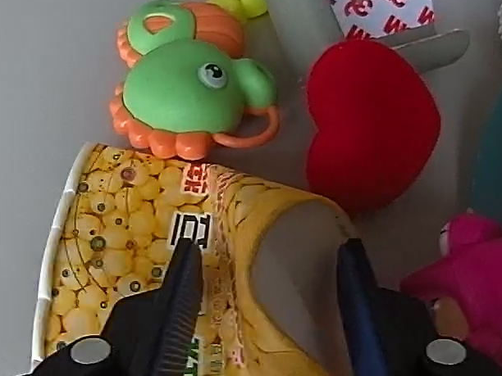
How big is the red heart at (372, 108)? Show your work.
Real size ≈ 4.7 cm
Edge pixels: (372, 40), (373, 209)
Apparent size = sqrt((373 - 372)^2 + (209 - 40)^2) = 169 px
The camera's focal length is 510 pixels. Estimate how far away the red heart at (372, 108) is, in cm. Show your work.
Depth = focal length * real size / apparent size = 510 * 4.7 / 169 = 14.2 cm
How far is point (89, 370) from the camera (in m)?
0.07
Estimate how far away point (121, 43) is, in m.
0.18
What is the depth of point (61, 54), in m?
0.20
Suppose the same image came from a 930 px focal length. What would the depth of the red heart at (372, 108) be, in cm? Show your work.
Depth = focal length * real size / apparent size = 930 * 4.7 / 169 = 25.9 cm
